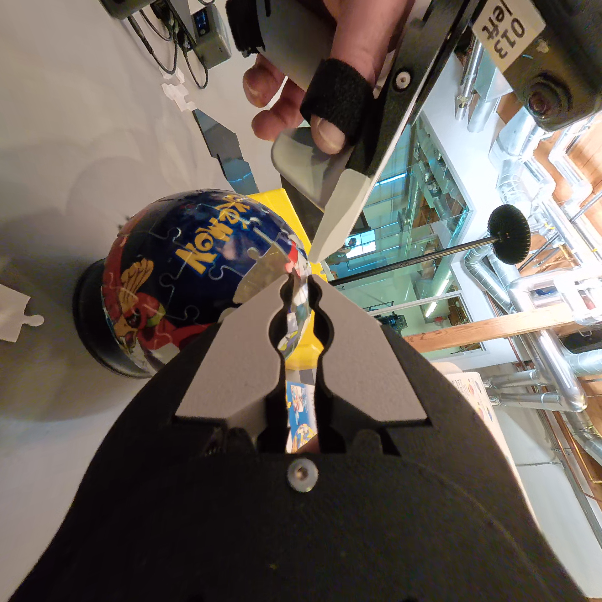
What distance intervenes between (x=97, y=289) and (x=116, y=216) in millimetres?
67

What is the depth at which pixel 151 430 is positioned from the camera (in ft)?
0.198

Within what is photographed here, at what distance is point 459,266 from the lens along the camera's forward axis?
410.7 centimetres

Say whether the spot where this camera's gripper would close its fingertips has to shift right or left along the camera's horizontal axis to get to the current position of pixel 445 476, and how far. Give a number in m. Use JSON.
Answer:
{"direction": "right", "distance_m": 0.030}

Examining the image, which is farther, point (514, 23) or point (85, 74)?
point (85, 74)

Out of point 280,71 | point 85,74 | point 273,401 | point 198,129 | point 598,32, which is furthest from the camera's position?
point 198,129

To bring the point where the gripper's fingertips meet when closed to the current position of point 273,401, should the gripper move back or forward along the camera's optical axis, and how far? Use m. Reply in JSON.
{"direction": "back", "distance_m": 0.083}

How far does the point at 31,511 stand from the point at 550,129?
1.058 feet

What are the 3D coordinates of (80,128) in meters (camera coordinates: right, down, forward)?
(-0.160, -0.125, 0.183)

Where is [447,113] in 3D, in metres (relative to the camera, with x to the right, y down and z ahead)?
(2.049, -2.623, 3.531)

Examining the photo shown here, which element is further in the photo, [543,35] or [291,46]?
[291,46]

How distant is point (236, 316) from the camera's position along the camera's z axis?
0.323 feet

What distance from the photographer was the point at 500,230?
1737 mm

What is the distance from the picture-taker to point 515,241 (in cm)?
162.7

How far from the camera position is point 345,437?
7.4 centimetres

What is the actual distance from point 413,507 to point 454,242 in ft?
13.950

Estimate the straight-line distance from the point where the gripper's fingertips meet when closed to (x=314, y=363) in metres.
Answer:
0.256

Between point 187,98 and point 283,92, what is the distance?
1.001 feet

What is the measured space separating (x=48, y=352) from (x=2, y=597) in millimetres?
94

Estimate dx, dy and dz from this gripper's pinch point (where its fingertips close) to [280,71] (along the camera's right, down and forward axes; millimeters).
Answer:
(-14, -136, 14)

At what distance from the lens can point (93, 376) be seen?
14.7 centimetres

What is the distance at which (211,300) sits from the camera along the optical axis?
113 millimetres

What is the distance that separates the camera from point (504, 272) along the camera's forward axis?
3.109 metres

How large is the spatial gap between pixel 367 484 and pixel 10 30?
293mm

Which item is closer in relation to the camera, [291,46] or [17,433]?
[17,433]

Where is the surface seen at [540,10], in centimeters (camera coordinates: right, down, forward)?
(10.4, -12.7, 11.0)

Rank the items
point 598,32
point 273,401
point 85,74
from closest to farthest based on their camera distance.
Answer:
point 273,401 < point 598,32 < point 85,74
